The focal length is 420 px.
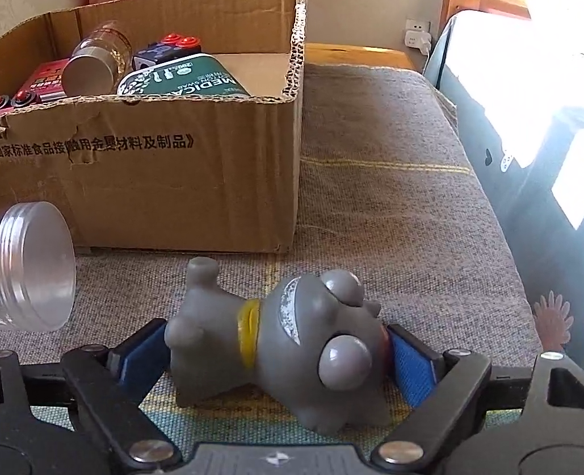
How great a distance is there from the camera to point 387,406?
0.407 ft

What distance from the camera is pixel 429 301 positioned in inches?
7.14

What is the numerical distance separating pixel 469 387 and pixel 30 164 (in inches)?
6.93

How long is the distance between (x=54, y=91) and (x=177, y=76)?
0.496 ft

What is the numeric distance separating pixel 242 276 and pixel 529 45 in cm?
101.7

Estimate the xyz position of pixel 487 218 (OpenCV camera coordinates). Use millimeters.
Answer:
(111, -10, 223)

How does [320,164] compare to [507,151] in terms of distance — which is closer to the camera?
[320,164]

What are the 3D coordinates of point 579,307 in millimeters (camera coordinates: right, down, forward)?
(425, 103, 513)

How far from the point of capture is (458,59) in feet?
3.43

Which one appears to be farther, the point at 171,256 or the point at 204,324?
the point at 171,256

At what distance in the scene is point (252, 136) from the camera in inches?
5.77

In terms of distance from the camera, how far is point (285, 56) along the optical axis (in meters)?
0.35

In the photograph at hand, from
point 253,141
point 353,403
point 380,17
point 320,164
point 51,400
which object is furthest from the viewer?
point 380,17

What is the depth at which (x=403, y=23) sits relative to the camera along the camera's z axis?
4.274 ft

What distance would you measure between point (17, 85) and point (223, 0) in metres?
0.20

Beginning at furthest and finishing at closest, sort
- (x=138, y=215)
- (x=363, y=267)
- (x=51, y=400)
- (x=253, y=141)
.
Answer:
1. (x=363, y=267)
2. (x=138, y=215)
3. (x=253, y=141)
4. (x=51, y=400)

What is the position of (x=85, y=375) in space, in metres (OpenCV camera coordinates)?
(-0.043, 0.029, 0.078)

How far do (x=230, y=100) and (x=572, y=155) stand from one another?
25.40 inches

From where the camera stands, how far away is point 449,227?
0.22 m

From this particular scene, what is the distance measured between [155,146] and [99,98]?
29 millimetres

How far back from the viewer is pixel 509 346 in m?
0.16

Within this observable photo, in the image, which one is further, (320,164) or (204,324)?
(320,164)

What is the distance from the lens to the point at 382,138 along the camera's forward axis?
0.923ft
